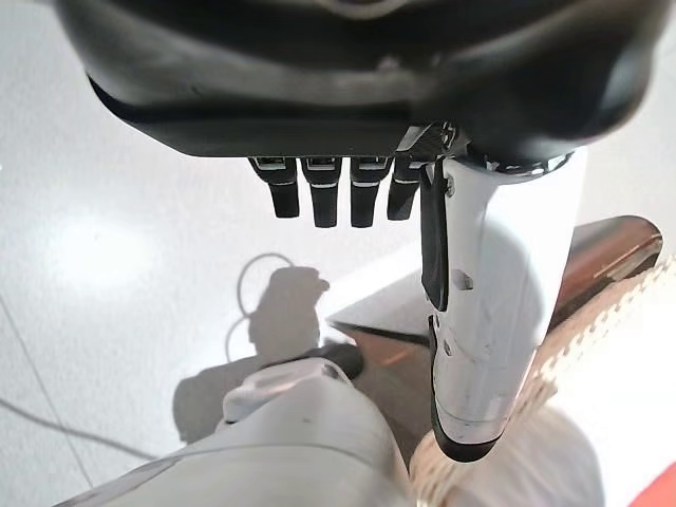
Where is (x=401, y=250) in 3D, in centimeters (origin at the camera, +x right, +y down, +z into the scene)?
(10.2, 0.7, 64.6)

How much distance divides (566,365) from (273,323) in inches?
17.44

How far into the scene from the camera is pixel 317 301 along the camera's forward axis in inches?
23.26

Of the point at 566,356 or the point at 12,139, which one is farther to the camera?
the point at 12,139

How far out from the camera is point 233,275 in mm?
574

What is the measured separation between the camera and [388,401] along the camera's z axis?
565mm

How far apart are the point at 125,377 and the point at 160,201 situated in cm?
28.1

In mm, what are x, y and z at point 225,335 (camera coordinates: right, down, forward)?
(-195, 141, 547)

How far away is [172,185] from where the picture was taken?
59.4cm

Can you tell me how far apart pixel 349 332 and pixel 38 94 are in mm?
675

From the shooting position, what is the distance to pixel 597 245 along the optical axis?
1.086 ft

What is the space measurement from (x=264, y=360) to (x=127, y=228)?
1.016 feet

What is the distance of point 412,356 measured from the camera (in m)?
0.598

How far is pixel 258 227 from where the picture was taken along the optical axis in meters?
0.605

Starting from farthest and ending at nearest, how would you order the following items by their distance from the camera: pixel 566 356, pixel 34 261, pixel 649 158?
1. pixel 649 158
2. pixel 34 261
3. pixel 566 356

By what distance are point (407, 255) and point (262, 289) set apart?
0.886ft

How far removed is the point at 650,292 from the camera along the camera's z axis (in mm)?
228

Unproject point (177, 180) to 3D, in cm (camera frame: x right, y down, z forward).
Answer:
(-29.6, -11.7, 59.9)

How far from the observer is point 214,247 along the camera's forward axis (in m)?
0.580

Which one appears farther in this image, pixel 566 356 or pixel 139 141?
pixel 139 141

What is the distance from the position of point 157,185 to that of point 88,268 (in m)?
0.169

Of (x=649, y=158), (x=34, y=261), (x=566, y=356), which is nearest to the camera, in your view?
(x=566, y=356)

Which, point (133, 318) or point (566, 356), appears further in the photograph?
point (133, 318)
